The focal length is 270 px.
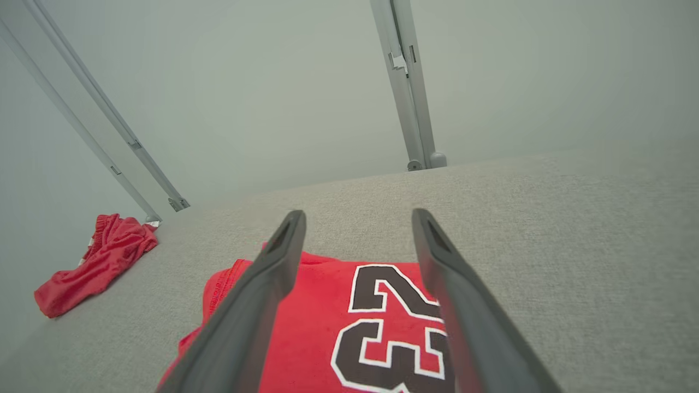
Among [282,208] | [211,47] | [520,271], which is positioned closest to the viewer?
[520,271]

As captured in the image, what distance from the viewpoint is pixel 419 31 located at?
1.839ft

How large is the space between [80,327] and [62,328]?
50 mm

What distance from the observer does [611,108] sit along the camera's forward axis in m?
0.523

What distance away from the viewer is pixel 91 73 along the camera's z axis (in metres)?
0.908

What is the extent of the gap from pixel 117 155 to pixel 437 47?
1.137 m

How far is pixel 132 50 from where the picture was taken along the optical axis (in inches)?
31.39

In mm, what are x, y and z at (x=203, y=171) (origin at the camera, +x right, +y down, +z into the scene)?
(-547, -88, 1013)

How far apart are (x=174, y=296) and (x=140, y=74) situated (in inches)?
33.36

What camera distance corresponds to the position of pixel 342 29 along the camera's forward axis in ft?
1.946

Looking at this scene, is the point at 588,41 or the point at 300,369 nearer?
the point at 300,369

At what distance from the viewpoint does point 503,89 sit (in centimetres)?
57.1

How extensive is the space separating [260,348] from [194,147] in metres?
1.053

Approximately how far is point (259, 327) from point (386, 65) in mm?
641

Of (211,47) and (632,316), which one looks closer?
(632,316)

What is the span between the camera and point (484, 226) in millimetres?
264

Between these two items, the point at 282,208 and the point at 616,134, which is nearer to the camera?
the point at 282,208

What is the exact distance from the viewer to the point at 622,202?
0.774 feet

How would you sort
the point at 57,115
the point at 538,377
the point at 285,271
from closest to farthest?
the point at 538,377 < the point at 285,271 < the point at 57,115

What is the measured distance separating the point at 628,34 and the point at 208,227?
82.8 cm

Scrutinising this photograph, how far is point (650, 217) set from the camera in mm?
214

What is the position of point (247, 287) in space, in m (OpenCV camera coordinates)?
(-0.027, 0.025, 0.072)

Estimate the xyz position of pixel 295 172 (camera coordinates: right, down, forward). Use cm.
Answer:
(-17.2, -7.4, 87.4)
